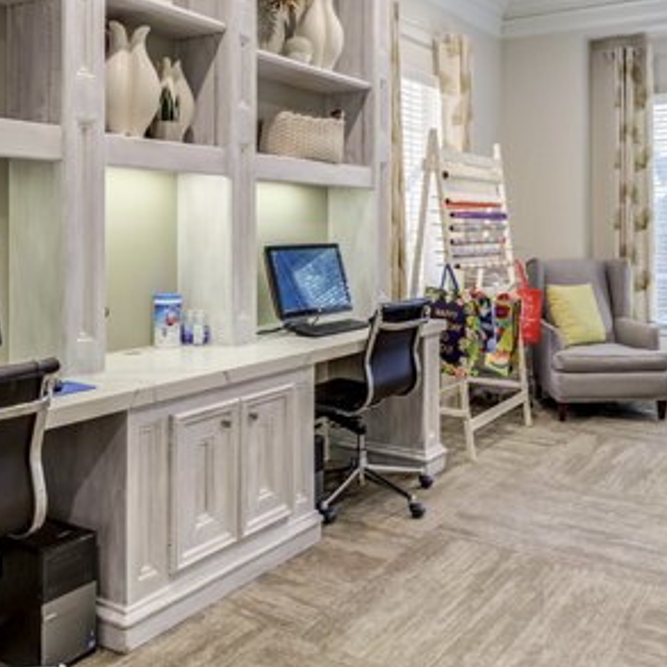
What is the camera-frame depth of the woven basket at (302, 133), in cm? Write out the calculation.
Opposite edges: (262, 130), (344, 141)
Physical span parallel to the image plane ≈ 38.6 cm
Apparent span = sqrt((344 - 262)^2 + (141 - 130)^2) = 83 px
Focal length ≈ 780 px
Depth = focal length * physical span / apparent span = 780 * 38.6 / 83 = 362.7 cm
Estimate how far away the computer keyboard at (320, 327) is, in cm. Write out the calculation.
Opposite edges: (285, 328), (367, 326)
Physical span parallel to the image plane ≈ 38.2 cm
Apparent span = sqrt((367 - 285)^2 + (328 - 326)^2) = 82 px
Depth = focal length * physical span / apparent span = 780 * 38.2 / 82 = 363.4 cm
